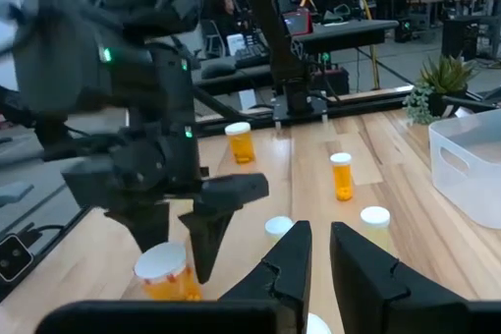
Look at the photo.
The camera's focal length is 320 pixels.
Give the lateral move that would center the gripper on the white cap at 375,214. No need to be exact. 6 centimeters right
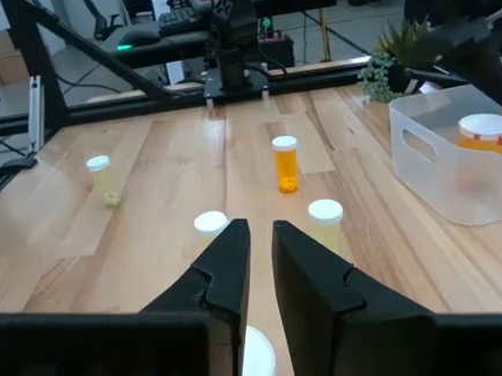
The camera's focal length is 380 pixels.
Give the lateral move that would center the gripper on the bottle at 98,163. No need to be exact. 16 centimeters left
